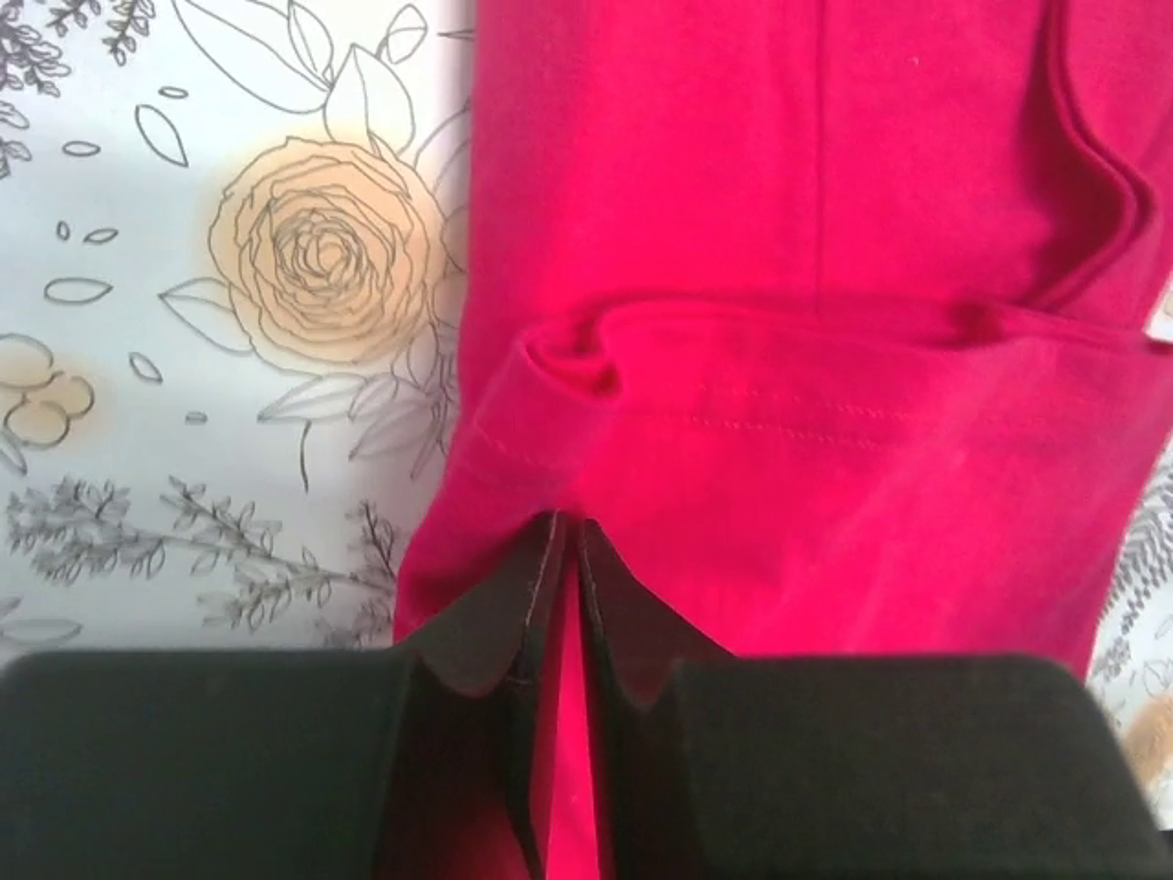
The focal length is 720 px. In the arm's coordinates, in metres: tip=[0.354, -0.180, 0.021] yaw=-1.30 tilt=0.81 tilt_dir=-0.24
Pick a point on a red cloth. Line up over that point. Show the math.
Red cloth: pixel (820, 264)
Where the gripper would land: (565, 533)
Gap right in the image ≈ 0.063 m
Gap up in the image ≈ 0.056 m
Image right, in the arm's axes = (cos(yaw), sin(yaw)) = (cos(-1.30), sin(-1.30)) = (0.267, -0.964)
Image up, in the arm's axes = (-sin(yaw), cos(yaw)) = (0.964, 0.267)
Move = gap right × image right + gap up × image up = 0.063 × (0.267, -0.964) + 0.056 × (0.964, 0.267) = (0.071, -0.046) m
Target = tip + move = (0.354, -0.180) + (0.071, -0.046) = (0.425, -0.226) m
Distance to move = √(0.071² + (-0.046)²) = 0.085 m
Lined up already (within 0.02 m)? 0.085 ≥ 0.02, so no
